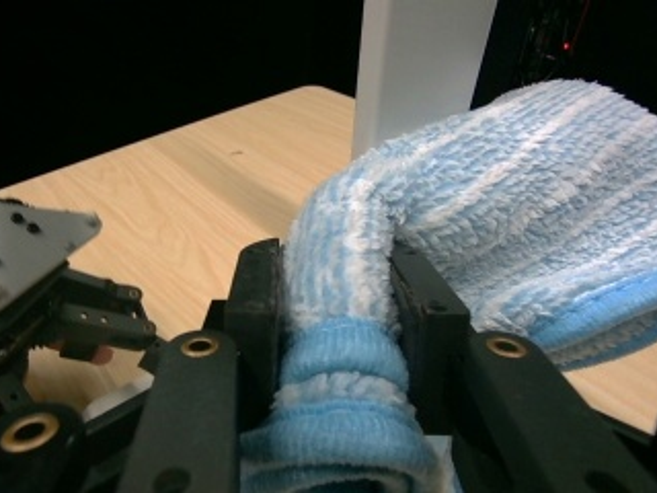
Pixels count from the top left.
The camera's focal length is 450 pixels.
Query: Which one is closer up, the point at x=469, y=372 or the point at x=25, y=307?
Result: The point at x=469, y=372 is nearer the lens.
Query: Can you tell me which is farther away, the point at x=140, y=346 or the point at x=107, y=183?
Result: I'd go with the point at x=107, y=183.
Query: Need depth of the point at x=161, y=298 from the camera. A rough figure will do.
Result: Its depth is about 33 centimetres.
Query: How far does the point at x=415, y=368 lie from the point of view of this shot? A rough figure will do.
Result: 8 centimetres from the camera.
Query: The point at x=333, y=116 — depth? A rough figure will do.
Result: Looks like 60 centimetres.
